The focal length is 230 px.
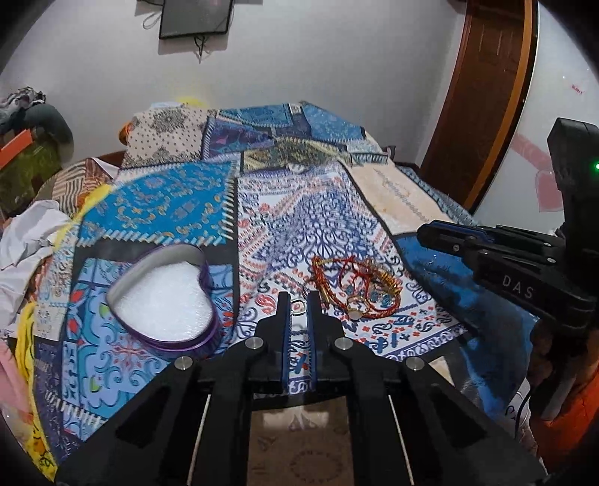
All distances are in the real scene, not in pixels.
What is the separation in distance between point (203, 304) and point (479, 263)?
197mm

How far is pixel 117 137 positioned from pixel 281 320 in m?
1.664

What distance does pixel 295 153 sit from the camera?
0.474m

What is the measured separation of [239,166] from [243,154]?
0.173ft

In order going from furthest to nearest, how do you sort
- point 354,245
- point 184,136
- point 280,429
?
point 184,136
point 354,245
point 280,429

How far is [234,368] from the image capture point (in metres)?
0.066

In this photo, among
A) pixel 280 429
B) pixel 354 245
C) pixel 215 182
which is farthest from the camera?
pixel 215 182

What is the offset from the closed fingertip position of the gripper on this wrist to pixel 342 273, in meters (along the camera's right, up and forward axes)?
(0.034, 0.008, 0.055)

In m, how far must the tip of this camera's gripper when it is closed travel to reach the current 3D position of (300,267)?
0.057

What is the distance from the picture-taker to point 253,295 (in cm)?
17.1

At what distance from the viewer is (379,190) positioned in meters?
0.342

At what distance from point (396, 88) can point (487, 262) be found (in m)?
1.940

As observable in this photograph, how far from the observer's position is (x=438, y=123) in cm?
167.5

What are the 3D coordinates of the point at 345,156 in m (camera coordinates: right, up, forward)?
(0.095, 0.178, 0.457)

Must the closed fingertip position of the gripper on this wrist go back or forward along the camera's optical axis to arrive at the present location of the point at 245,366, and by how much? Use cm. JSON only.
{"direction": "back", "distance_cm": 6.3}

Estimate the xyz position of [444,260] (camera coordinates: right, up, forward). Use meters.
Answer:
(0.147, -0.020, 0.201)

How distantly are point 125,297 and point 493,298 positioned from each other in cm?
31.8

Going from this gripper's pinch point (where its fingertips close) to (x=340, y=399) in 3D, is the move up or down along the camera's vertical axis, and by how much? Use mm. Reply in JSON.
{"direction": "down", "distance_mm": 50}

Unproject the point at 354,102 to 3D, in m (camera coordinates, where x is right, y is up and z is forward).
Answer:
(0.405, 1.040, 1.473)

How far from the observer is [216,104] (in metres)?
1.191

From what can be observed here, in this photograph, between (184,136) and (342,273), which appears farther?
(184,136)

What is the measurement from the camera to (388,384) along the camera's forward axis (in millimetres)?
61

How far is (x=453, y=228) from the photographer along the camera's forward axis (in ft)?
0.516

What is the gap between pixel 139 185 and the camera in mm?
274

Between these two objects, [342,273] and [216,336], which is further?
[342,273]

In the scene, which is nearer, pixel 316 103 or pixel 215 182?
pixel 215 182

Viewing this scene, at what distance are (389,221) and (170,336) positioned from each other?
23.9cm
